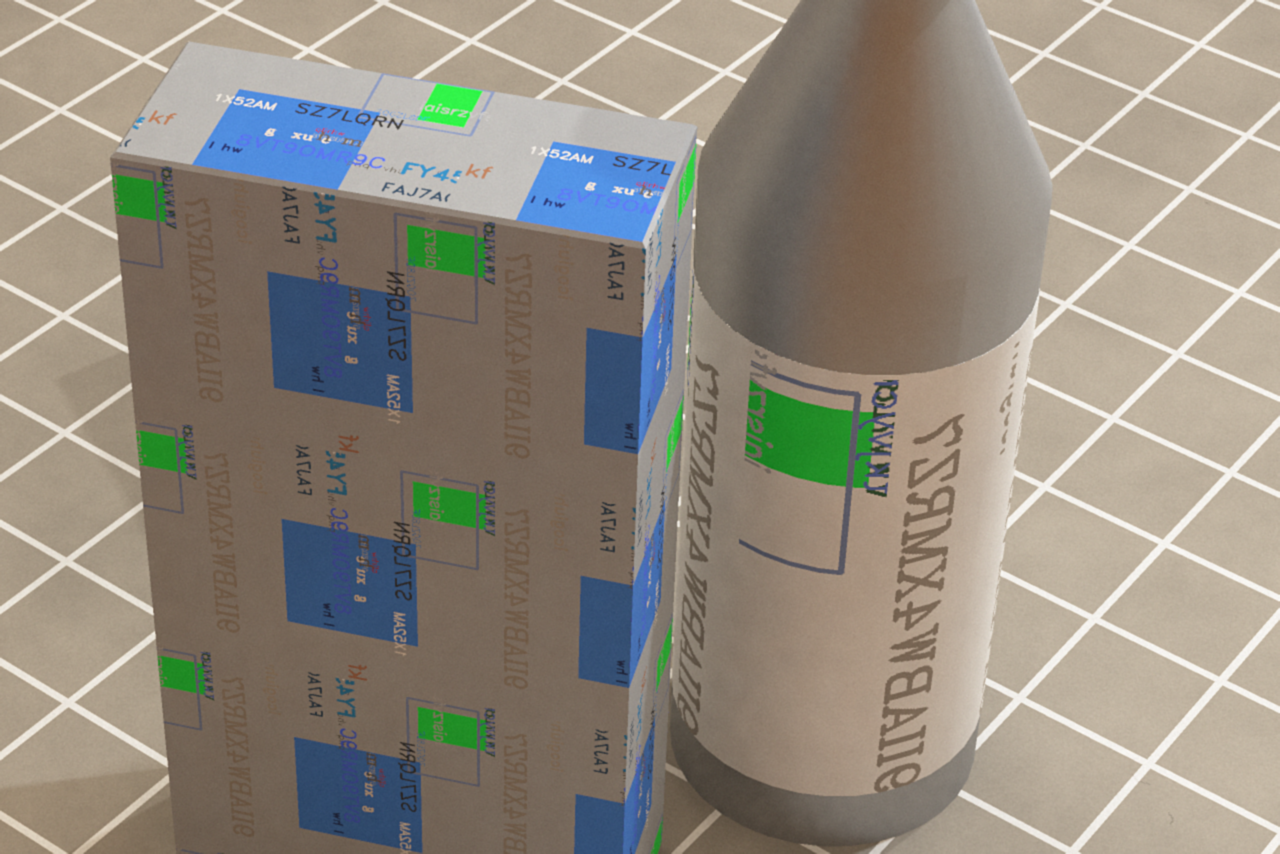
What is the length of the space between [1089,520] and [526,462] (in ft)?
0.738

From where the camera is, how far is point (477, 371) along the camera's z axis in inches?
20.87

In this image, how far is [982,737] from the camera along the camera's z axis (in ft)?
2.206

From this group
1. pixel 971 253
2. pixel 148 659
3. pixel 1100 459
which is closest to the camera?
pixel 971 253

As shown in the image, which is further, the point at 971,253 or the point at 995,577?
the point at 995,577

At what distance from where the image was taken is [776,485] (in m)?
0.590

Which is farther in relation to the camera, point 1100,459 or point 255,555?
point 1100,459

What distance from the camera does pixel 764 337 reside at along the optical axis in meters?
0.571

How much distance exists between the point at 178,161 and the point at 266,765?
5.48 inches

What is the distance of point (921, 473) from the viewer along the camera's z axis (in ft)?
1.917

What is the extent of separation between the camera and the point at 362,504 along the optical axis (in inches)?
21.89

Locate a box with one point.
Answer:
[406,456]

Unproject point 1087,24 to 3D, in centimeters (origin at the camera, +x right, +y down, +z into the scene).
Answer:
(12.7, -11.4, 89.1)

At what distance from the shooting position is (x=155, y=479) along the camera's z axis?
0.565 m

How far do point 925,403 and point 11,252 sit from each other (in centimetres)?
30.8

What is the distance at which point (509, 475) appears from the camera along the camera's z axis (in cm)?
54.3

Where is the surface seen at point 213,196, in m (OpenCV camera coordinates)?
(-0.071, -0.038, 0.520)

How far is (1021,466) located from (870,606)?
0.483 feet
